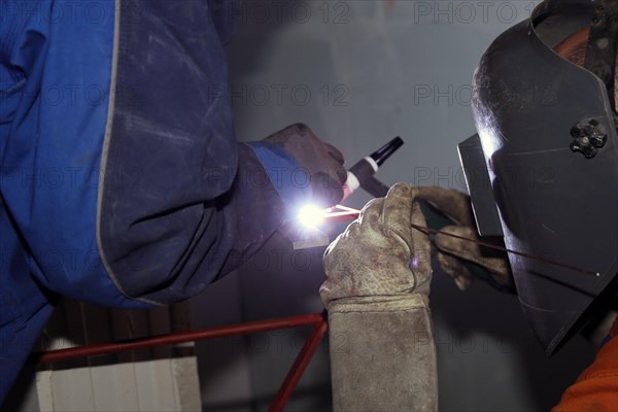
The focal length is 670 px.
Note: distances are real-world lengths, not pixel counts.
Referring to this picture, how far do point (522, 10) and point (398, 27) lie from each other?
1.24ft

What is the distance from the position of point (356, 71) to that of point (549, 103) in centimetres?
113

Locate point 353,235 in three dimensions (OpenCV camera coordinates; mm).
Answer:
(81, 53, 1212)

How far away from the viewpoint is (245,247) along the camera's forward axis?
4.24 ft

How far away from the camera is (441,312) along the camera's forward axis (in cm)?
222

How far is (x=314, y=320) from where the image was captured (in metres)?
1.42

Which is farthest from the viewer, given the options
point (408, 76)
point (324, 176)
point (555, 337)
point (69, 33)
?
point (408, 76)

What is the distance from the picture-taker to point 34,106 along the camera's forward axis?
931 mm

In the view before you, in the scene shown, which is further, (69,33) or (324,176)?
(324,176)

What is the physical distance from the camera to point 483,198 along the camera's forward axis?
1.31 m

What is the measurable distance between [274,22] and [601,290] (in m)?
1.53

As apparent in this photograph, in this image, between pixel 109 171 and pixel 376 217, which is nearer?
pixel 109 171

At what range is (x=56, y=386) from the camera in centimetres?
169

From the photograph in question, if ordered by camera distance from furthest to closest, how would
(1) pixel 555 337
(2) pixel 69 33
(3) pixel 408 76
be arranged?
(3) pixel 408 76 → (1) pixel 555 337 → (2) pixel 69 33

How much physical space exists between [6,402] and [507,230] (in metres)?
1.23

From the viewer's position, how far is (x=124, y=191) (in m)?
0.93

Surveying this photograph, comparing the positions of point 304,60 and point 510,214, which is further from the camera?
point 304,60

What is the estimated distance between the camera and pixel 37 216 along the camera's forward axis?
94 cm

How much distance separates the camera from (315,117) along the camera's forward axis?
7.50ft

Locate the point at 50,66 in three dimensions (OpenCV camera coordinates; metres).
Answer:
(-0.35, -0.19, 0.89)

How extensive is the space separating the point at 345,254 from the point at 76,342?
0.87 m

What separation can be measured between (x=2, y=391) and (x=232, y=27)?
777 mm

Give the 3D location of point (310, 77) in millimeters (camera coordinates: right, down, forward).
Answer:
(5, -438, 2277)
